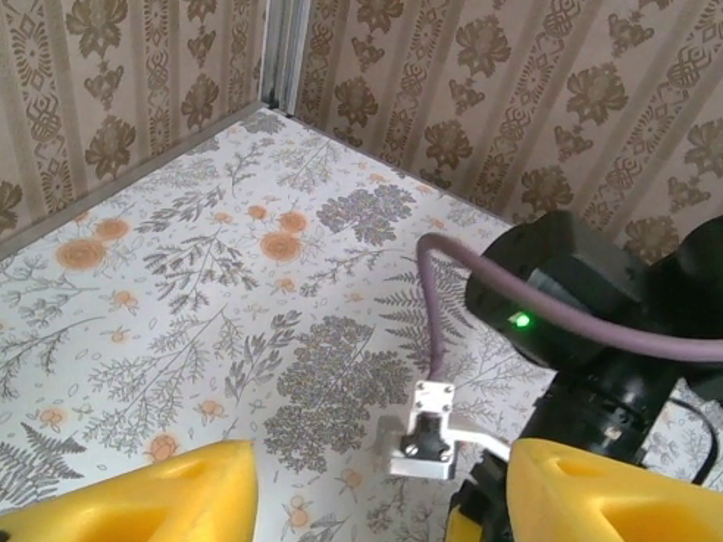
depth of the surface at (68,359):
17.3 inches.
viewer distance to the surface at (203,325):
19.3 inches.
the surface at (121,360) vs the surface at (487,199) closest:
The surface at (121,360).
